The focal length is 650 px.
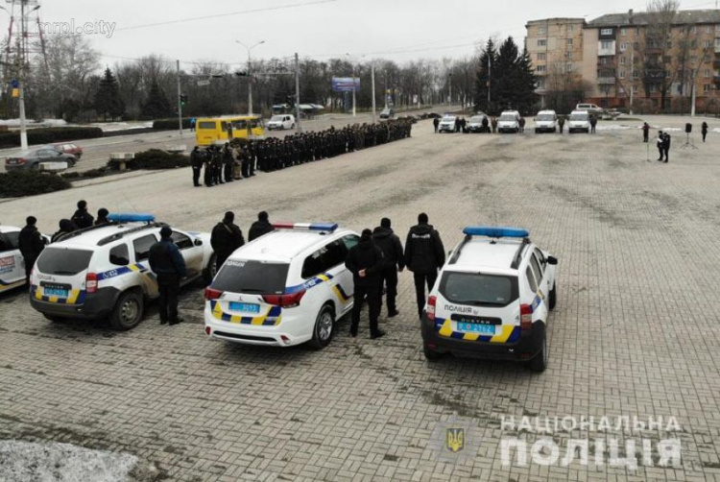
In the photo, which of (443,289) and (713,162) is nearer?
(443,289)

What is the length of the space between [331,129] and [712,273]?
25.5 metres

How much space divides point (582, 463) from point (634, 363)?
2.67m

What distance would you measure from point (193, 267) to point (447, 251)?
573 cm

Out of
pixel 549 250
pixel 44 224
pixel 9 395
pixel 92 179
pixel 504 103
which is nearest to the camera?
pixel 9 395

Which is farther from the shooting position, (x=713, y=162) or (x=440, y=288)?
(x=713, y=162)

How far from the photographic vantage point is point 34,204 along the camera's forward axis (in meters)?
22.8

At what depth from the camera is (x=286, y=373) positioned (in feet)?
27.9

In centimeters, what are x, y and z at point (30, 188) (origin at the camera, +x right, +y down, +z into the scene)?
(-1278, -203, 2511)

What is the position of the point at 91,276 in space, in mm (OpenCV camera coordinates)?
(-4036, 527, 9750)

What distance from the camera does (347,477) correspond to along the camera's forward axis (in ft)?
20.0

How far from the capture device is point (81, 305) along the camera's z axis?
968cm

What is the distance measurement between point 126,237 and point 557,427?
7.27m

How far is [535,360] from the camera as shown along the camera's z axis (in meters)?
8.02

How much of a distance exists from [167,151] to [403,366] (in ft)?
110

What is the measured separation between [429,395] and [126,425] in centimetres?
348

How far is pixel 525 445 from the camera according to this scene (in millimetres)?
6512

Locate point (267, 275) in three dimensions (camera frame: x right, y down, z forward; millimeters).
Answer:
(-1256, 462, 8789)

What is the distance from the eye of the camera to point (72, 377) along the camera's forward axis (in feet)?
28.1

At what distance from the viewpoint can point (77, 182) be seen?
27938 millimetres

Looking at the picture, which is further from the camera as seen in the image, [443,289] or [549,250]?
[549,250]

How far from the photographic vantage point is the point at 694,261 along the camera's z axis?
13.4 m

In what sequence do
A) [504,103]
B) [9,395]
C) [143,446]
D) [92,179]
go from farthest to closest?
[504,103] > [92,179] > [9,395] > [143,446]
